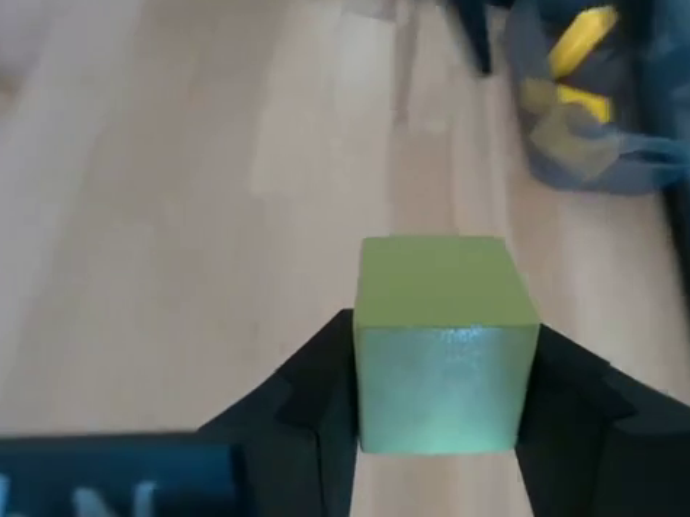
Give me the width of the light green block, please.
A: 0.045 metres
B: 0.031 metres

B: 0.031 metres

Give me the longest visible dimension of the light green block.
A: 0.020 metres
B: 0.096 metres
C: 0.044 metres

C: 0.044 metres

